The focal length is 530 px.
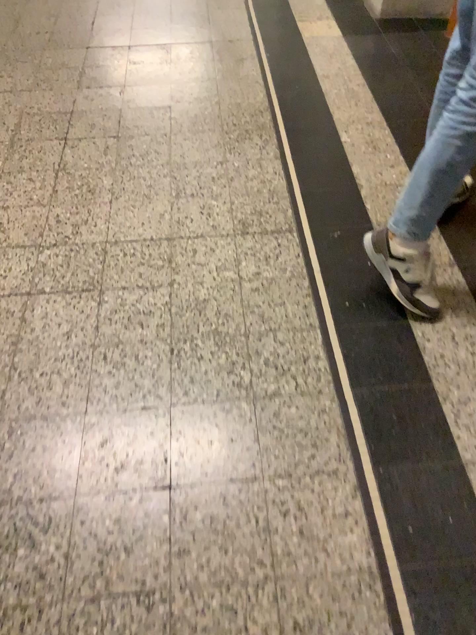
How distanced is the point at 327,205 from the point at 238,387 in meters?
0.77

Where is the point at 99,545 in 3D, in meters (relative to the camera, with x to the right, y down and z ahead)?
(-0.28, 0.47, 1.06)

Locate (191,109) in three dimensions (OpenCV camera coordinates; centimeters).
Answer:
(-19, -84, 219)

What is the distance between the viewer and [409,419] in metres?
1.24

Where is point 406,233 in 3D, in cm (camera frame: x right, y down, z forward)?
(43, -20, 134)

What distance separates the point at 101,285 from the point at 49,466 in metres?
0.55

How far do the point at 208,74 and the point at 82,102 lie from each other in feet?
1.92

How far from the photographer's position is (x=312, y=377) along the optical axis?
4.32 feet

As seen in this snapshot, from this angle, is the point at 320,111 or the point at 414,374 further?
the point at 320,111

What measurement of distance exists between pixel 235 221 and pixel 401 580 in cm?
112

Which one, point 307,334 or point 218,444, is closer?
point 218,444

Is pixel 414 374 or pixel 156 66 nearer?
pixel 414 374

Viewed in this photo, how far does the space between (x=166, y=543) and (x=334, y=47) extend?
7.84ft

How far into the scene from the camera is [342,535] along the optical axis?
107 cm

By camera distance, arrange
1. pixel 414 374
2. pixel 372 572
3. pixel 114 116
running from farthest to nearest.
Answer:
pixel 114 116
pixel 414 374
pixel 372 572

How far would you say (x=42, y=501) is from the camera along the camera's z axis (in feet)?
3.67

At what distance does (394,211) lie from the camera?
1384 mm

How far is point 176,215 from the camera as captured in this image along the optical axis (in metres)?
1.73

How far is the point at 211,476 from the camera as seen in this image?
3.77 ft

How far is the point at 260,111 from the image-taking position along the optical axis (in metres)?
2.18

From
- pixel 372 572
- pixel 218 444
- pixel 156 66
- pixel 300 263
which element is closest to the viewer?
pixel 372 572

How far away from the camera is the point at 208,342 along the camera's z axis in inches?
54.8

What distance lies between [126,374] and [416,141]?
4.68ft
